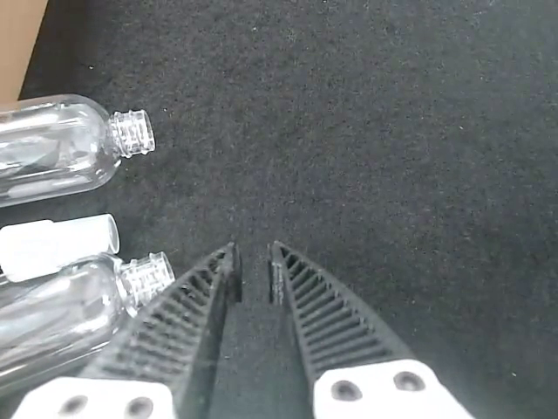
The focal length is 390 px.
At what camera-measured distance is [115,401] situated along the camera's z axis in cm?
7.3

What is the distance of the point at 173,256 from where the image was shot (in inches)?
6.99

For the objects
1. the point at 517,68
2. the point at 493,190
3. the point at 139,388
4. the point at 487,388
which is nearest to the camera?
the point at 139,388

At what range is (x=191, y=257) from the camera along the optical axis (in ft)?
0.583

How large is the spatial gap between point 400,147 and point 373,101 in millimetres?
30

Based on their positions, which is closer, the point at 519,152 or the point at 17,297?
the point at 17,297

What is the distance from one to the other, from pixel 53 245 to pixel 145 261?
0.134 feet

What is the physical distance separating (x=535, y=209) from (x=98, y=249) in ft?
0.671

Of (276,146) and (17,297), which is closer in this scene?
(17,297)

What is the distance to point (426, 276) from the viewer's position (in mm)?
180

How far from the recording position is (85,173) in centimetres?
16.5

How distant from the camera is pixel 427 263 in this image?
0.597ft

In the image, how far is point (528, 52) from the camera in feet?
0.760

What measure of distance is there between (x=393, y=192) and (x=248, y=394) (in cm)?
11.3

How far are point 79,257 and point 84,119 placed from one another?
0.187 feet

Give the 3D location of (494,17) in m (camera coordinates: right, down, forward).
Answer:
(0.135, -0.114, 0.241)

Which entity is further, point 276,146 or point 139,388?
point 276,146

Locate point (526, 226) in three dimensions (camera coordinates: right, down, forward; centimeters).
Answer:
(12.1, 1.0, 19.0)

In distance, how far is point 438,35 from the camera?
0.233 metres

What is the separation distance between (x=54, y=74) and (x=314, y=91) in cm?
13.9

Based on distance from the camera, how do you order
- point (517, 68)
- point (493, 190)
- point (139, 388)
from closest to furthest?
point (139, 388)
point (493, 190)
point (517, 68)

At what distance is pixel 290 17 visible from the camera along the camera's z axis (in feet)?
0.766

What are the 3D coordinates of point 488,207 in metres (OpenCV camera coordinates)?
(0.105, 0.001, 0.193)
